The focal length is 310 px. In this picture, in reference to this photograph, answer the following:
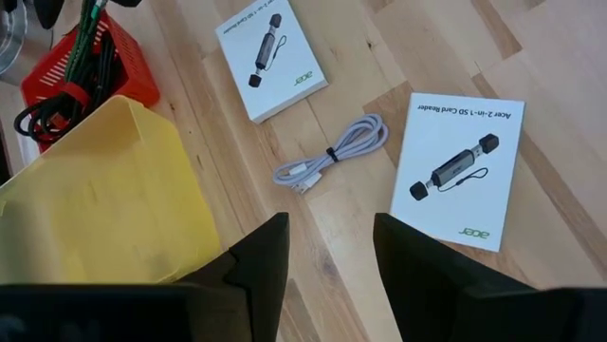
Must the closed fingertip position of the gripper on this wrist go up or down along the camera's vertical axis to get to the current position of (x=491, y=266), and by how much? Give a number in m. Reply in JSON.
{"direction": "down", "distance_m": 0.054}

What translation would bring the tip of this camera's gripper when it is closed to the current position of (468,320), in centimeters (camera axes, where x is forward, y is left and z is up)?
(-5.4, -1.9, -0.7)

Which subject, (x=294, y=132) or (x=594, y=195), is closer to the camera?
(x=594, y=195)

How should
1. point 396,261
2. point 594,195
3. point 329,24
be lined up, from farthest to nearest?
point 329,24
point 594,195
point 396,261

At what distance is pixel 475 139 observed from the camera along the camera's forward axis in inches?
9.37

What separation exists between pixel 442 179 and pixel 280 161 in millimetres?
151

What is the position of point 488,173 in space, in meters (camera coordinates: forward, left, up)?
(0.233, -0.140, 0.001)

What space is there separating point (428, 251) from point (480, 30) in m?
0.26

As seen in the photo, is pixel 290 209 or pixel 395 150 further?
pixel 290 209

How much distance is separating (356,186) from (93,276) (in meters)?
0.35

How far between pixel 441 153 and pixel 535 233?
0.09m

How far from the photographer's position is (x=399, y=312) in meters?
0.09

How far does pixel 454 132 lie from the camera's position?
9.59 inches

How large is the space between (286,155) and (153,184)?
0.566 feet

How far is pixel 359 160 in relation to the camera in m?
0.28

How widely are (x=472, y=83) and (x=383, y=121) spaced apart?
0.260ft

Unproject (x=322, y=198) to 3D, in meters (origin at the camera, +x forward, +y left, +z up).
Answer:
(0.292, -0.016, -0.023)

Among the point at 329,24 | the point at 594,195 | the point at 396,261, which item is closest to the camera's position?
the point at 396,261

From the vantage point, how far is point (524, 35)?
24.8 centimetres

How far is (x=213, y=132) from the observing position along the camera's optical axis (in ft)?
1.11

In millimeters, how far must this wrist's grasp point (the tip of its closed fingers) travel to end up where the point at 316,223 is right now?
185

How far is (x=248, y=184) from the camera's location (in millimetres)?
320

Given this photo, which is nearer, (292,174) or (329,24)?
(292,174)

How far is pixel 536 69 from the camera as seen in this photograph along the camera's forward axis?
0.24 metres

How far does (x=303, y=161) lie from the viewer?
0.967 ft

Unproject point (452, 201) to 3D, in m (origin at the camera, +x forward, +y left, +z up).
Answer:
(0.239, -0.115, -0.022)

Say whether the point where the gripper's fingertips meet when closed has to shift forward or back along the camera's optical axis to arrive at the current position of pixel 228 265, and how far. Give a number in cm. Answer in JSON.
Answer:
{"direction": "back", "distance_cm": 4.2}
